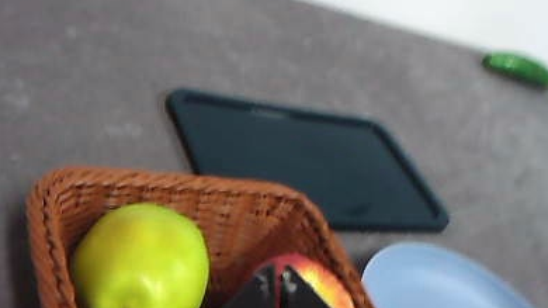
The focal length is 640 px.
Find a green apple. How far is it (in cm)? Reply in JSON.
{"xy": [141, 262], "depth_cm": 31.2}
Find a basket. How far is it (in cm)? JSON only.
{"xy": [253, 221], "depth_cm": 43.8}
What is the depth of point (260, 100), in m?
0.65
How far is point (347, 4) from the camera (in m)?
0.97
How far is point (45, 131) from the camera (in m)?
0.47
